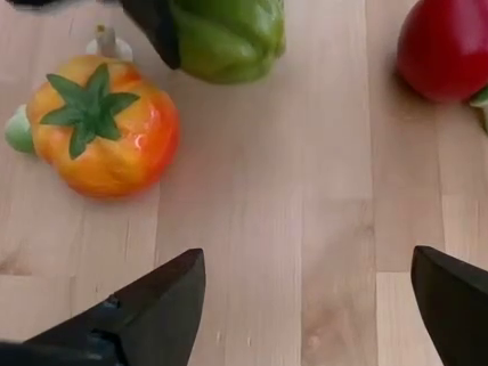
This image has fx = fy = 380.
Operator: How much space is there between your fingertips and the orange pepper? Reply in plain English.
Robot: Something like 0.137 meters.
Operator: how far up or down should you move the gripper, in its own frame, to line up on the red apple? Reply in plain English.
Robot: It's 0.068 meters up.
Operator: What's the sideways correction so the jaws line up with the red apple? Reply in plain English.
Robot: My estimate is 0.100 meters to the right.
